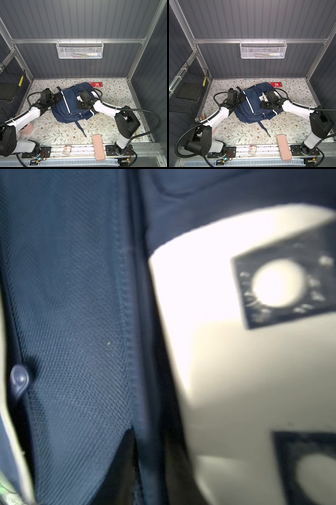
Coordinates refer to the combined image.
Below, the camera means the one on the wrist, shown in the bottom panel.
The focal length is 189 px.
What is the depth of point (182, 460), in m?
0.072
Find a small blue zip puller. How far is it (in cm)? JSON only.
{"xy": [19, 380], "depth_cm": 11.0}
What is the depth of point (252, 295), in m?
0.068
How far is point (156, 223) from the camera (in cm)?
7.8
